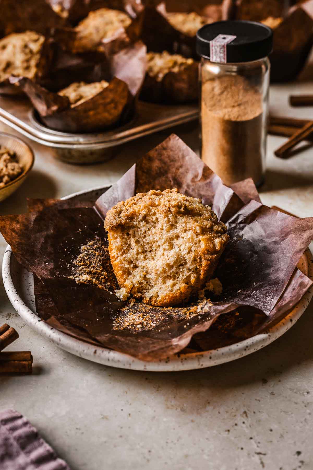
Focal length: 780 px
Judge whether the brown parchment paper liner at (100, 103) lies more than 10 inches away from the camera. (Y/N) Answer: Y
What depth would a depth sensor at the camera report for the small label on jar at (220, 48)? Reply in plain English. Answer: Close to 19.4 inches.
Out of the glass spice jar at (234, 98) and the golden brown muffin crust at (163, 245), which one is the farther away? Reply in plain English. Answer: I'd go with the glass spice jar.
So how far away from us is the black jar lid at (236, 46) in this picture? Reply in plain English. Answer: 19.3 inches or so.
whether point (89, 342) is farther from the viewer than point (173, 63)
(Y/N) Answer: N
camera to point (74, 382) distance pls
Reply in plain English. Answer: About 15.7 inches from the camera.
